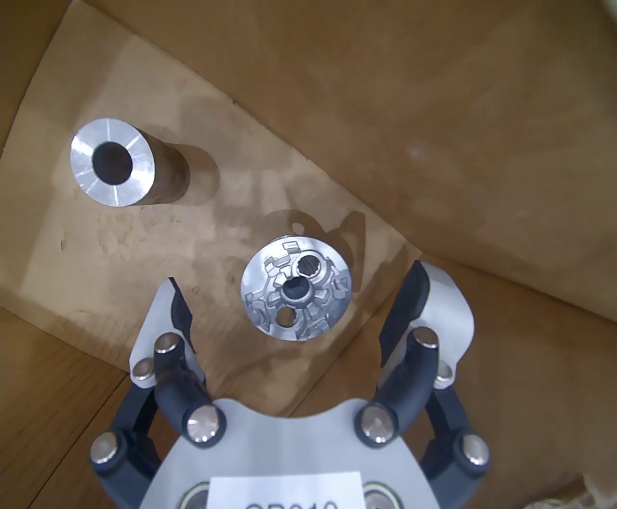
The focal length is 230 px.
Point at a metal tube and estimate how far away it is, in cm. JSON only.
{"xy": [112, 163], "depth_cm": 10.6}
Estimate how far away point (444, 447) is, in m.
0.066
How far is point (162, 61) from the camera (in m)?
0.132
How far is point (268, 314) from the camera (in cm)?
12.6
